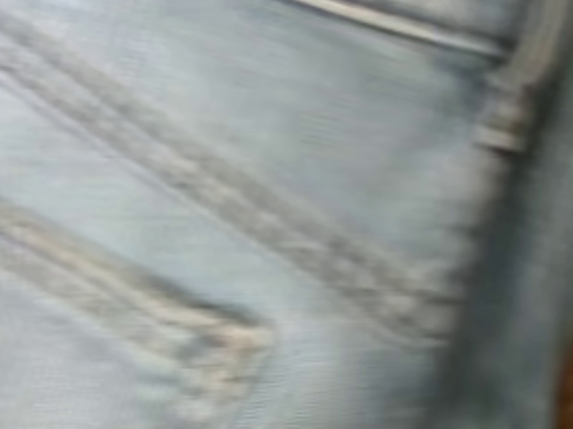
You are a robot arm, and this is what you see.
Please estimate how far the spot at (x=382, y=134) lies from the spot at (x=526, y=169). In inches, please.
Close to 1.4 inches.
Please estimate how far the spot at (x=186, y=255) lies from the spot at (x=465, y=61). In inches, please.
Close to 3.5 inches.
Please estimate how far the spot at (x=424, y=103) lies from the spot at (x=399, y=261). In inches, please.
Close to 1.6 inches.
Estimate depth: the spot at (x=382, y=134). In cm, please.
Maybe 16.5 centimeters.
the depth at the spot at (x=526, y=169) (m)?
0.155 meters, roughly.
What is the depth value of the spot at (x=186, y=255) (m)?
0.191 meters, roughly.
